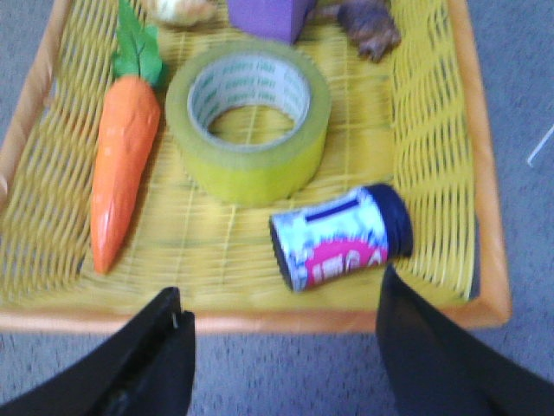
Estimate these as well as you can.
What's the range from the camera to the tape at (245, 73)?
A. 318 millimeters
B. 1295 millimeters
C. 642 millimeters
A.
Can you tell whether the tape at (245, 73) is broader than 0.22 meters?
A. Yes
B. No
B.
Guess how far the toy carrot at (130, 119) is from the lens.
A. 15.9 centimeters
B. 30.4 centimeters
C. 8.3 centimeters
B.
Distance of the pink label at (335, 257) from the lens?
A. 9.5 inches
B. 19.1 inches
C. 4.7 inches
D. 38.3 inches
A.
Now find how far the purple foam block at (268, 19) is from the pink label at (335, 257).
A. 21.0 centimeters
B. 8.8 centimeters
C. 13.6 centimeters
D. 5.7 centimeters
A.
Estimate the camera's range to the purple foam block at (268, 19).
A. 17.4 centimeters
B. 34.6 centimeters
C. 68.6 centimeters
B.
